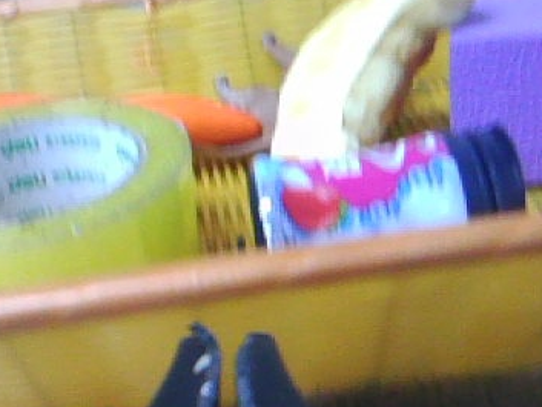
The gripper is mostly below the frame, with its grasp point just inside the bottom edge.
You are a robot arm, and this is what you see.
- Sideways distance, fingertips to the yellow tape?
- 0.061 m to the left
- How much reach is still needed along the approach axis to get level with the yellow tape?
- 0.181 m
